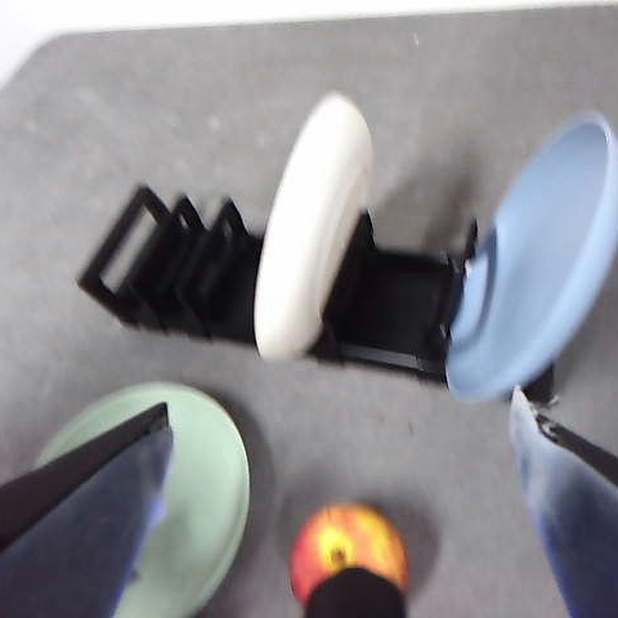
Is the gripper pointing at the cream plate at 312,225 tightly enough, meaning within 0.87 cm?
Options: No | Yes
No
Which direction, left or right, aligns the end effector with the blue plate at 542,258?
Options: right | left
right
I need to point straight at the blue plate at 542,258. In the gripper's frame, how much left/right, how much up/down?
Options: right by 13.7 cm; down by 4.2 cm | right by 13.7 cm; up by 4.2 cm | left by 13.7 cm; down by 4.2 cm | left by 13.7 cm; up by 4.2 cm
right by 13.7 cm; down by 4.2 cm
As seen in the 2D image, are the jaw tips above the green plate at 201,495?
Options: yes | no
yes
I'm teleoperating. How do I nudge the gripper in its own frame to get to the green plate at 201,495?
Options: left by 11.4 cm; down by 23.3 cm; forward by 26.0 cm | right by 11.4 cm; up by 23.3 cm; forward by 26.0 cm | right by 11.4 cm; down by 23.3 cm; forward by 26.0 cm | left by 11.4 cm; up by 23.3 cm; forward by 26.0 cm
left by 11.4 cm; down by 23.3 cm; forward by 26.0 cm
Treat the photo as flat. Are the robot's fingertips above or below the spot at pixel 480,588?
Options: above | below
above
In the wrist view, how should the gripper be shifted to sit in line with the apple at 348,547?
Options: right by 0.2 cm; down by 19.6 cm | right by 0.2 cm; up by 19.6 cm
right by 0.2 cm; down by 19.6 cm
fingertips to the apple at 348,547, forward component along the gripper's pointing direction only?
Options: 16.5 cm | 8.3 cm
16.5 cm
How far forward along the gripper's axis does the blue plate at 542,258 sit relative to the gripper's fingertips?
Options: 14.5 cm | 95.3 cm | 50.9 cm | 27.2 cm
27.2 cm
